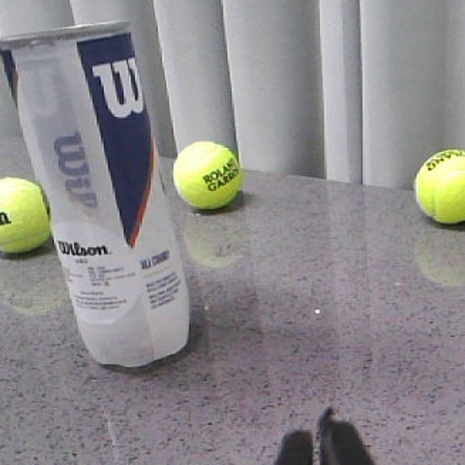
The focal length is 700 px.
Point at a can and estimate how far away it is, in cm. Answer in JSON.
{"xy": [71, 76], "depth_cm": 34.6}
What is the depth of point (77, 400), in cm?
43.8
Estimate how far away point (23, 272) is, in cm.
60.4
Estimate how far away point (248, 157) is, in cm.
83.6
